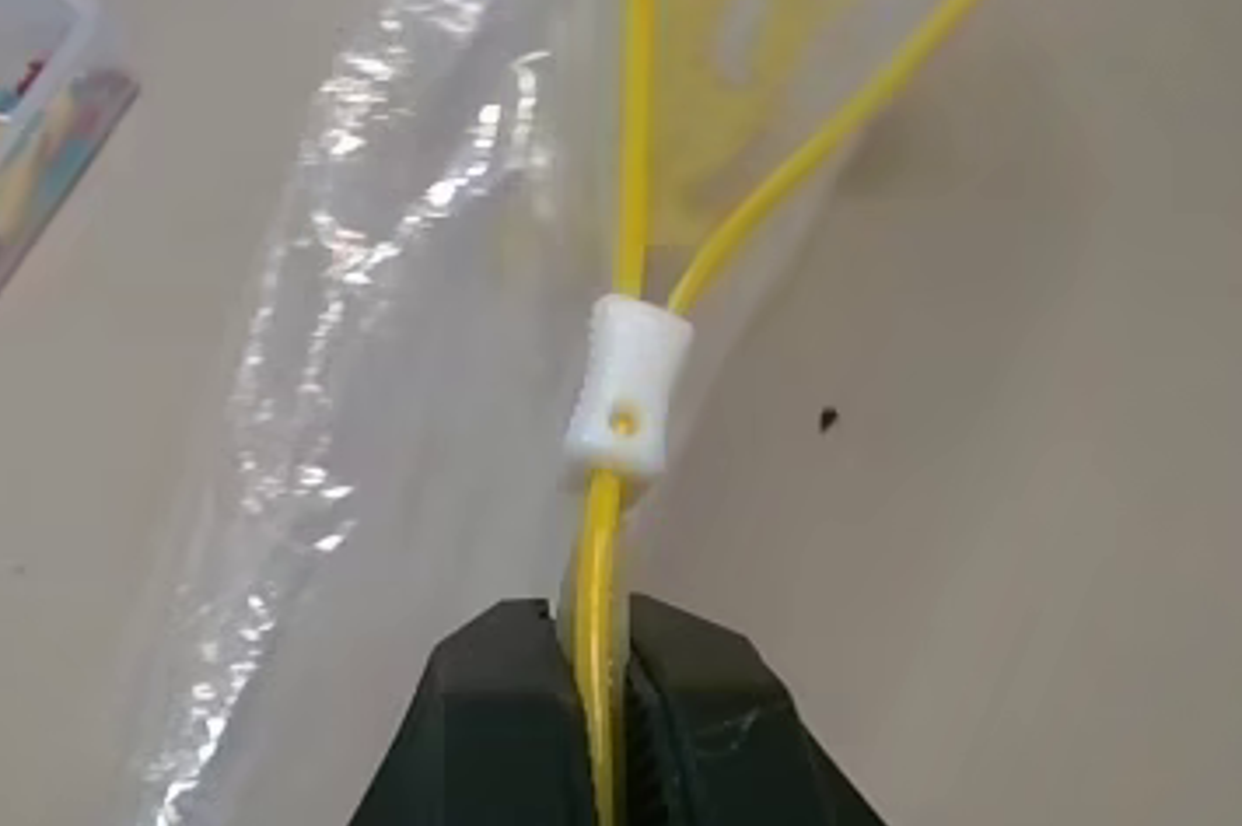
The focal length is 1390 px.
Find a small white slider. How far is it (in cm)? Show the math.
Pixel: (621, 428)
Edge pixels: (612, 469), (646, 305)
Size in the image = √((646 - 612)² + (469 - 305)²) = 167 px
Real size ≈ 1.1 cm
Depth = focal length × real size / size in the image = 1390 × 1.1 / 167 = 9.2 cm
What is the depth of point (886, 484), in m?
0.15
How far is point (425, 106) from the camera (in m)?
0.24
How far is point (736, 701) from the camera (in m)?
0.08
